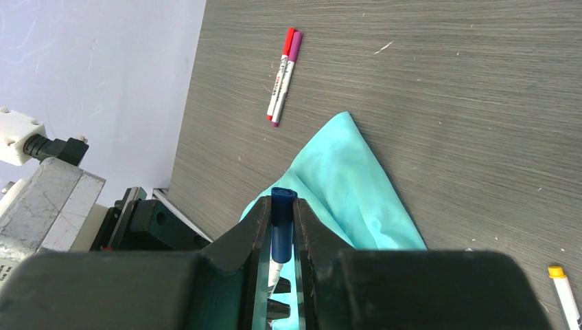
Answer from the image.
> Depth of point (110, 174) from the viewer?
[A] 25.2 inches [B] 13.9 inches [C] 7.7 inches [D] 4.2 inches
[A] 25.2 inches
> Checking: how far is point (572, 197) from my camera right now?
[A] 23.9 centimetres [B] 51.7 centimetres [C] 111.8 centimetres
[A] 23.9 centimetres
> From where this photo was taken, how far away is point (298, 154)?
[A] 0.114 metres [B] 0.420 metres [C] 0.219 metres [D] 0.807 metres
[B] 0.420 metres
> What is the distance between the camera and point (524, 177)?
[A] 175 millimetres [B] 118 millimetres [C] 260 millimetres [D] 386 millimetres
[C] 260 millimetres
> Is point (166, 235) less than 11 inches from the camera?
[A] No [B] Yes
[B] Yes
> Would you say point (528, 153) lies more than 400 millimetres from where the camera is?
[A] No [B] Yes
[A] No
